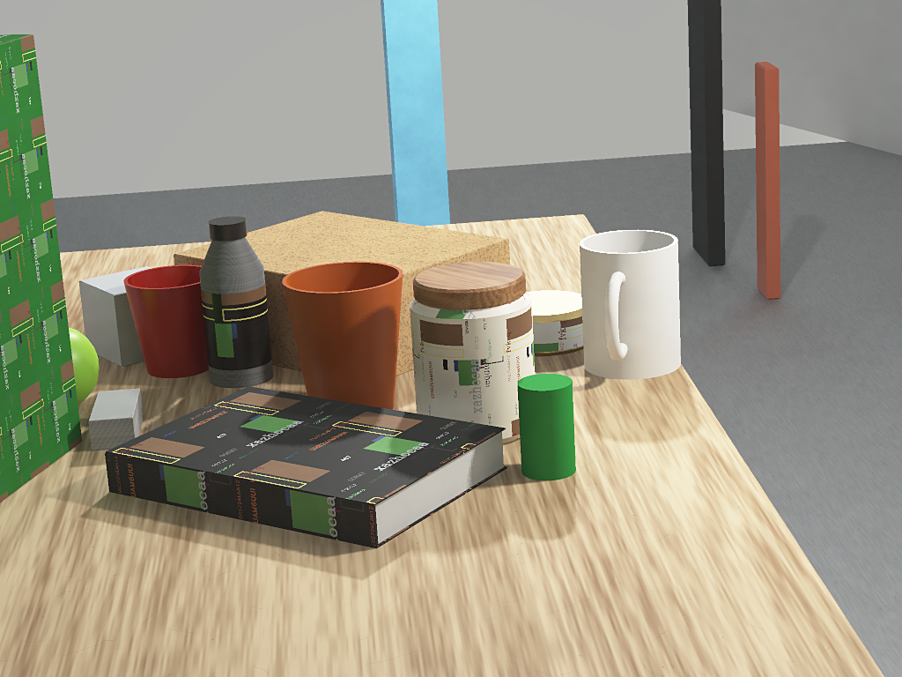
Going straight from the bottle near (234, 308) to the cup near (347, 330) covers 15 centimetres.
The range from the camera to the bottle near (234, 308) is 151 centimetres.
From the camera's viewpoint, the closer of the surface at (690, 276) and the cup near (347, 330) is the cup near (347, 330).
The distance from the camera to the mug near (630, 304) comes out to 147 centimetres.
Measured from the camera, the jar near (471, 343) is 133 centimetres away.
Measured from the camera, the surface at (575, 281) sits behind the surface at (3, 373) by 47 centimetres.
